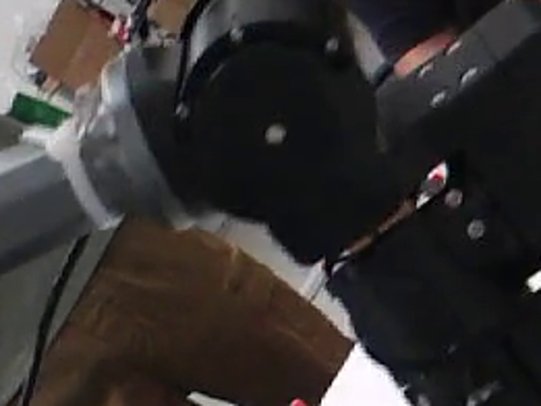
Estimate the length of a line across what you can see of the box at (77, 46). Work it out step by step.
Real size: about 23.5 cm
Endpoints: (56, 81), (98, 12)
Apparent size = sqrt((98 - 56)^2 + (81 - 12)^2) = 81 px
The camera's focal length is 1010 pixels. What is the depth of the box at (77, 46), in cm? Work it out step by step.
Distance from the camera = focal length * real size / apparent size = 1010 * 23.5 / 81 = 293.0 cm
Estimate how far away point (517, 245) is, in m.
0.270
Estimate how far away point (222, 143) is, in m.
0.266
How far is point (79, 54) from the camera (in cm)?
299.1
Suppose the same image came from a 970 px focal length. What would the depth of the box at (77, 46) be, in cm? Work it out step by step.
Distance from the camera = focal length * real size / apparent size = 970 * 23.5 / 81 = 281.4 cm
